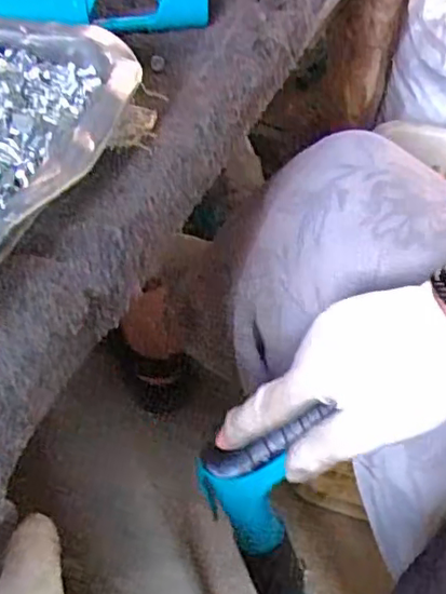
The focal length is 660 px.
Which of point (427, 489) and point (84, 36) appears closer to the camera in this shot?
point (84, 36)

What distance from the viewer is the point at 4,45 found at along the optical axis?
0.304 metres

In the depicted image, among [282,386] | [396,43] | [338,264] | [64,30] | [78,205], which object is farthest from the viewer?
[396,43]

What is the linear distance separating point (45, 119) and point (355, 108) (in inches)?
26.84

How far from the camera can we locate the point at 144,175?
279 mm

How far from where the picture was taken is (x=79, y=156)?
256 millimetres

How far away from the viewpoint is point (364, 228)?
438 mm

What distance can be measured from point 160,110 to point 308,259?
0.202 metres

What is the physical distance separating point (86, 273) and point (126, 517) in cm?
58.9

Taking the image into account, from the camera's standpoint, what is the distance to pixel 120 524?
77.1 centimetres

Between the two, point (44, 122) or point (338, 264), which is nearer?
point (44, 122)

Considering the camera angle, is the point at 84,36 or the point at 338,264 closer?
the point at 84,36

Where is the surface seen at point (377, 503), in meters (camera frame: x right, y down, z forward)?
(0.102, 0.137, 0.443)

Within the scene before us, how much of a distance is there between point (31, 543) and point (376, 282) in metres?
0.258

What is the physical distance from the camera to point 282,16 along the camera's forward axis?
0.369m

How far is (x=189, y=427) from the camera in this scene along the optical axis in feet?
2.799

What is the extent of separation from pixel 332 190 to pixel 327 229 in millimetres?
28

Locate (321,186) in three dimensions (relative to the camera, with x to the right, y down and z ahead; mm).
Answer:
(69, -78, 461)

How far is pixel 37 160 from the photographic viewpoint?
26.6 centimetres

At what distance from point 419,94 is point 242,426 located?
60.6 cm

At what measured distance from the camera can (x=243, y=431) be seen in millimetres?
373

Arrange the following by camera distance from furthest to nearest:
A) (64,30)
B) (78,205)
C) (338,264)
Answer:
1. (338,264)
2. (64,30)
3. (78,205)

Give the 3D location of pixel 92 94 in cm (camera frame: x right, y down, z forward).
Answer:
(-5.7, -8.9, 28.7)
